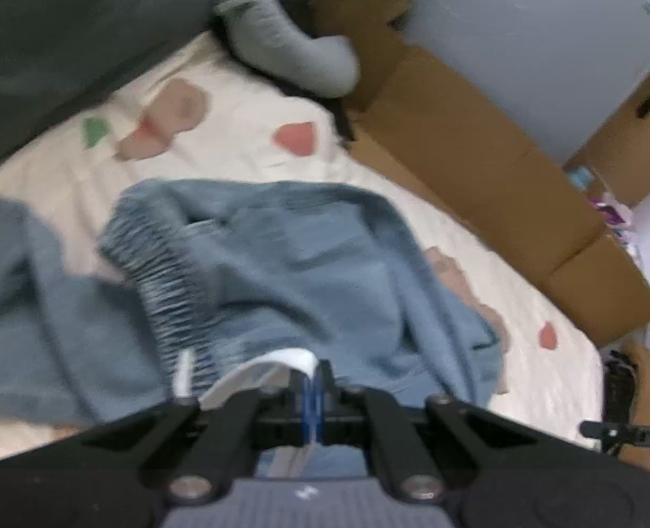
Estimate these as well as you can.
- Is the spot at (622, 403) more distant from the camera than 38 cm? True or false?
- true
- Tell me the distance from the viewpoint to the elastic waistband seen at (167, 275). (Unit: cm)
- 26.3 cm
- Would you say the spot at (518, 361) lies more than 30 cm from where the camera is? True or false?
- true
- What's the z-distance of the spot at (628, 178) from the camera? (Unit: cm)
- 61.0 cm
- Looking at this photo, is the spot at (351, 165) or the spot at (309, 152) farther from where the picture was taken?
- the spot at (351, 165)
- Does the spot at (211, 16) appear deeper in the image than the spot at (540, 367)? True or false?
- false
